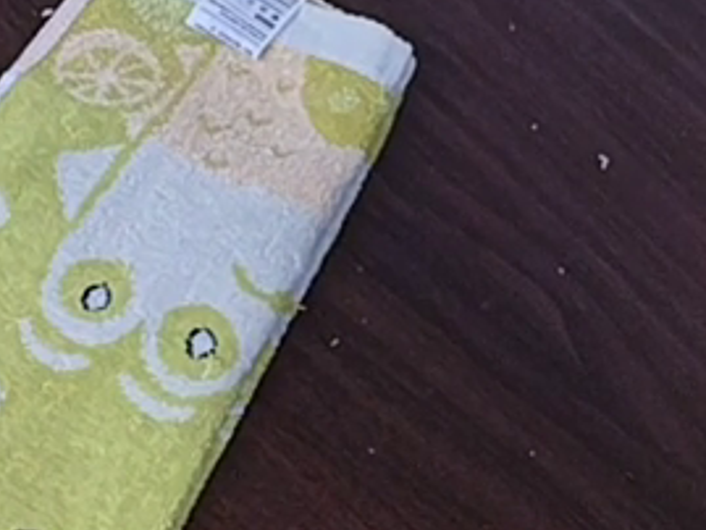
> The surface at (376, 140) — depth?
312 mm.
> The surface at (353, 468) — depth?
283 mm.
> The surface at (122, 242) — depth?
277 mm.
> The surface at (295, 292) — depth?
283 mm.
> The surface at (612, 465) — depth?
304 mm.
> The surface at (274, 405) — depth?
284 mm.
